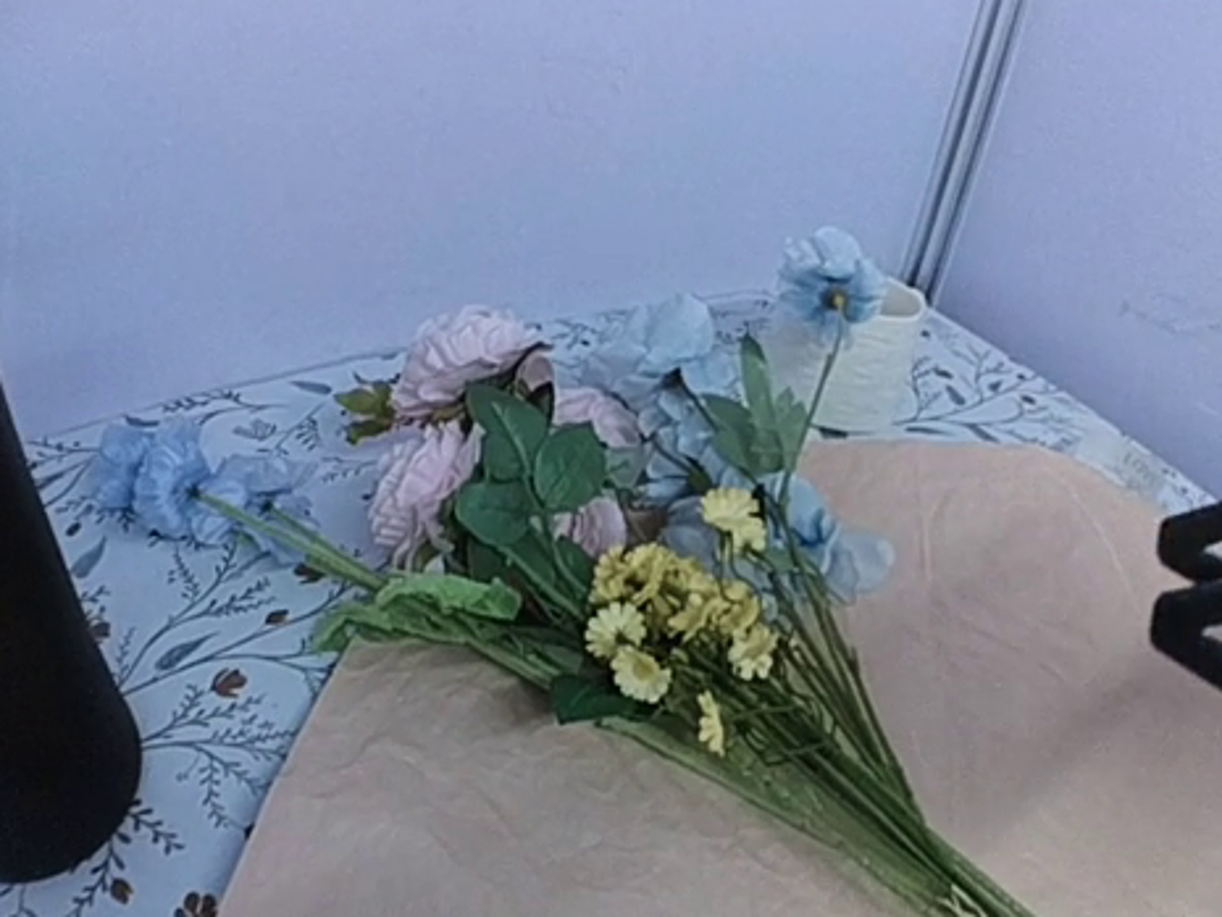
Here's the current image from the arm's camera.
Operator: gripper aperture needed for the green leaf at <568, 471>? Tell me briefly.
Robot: roughly 1.1 inches
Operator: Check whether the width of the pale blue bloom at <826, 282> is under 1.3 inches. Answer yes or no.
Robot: no
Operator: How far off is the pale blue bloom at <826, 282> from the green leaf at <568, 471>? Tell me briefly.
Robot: Somewhere around 7.4 inches.
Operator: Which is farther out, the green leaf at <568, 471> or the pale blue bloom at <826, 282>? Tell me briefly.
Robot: That would be the pale blue bloom.
